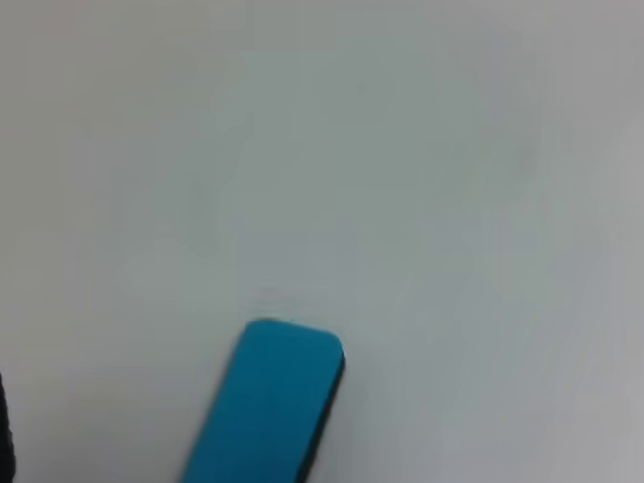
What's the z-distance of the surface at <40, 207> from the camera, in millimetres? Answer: 473 millimetres
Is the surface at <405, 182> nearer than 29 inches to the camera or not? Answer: yep
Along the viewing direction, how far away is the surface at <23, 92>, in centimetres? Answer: 50.9 centimetres
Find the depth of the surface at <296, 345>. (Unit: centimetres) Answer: 41.0 centimetres
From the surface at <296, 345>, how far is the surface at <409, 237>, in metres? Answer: 0.084 metres
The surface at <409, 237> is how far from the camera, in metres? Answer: 0.441 metres
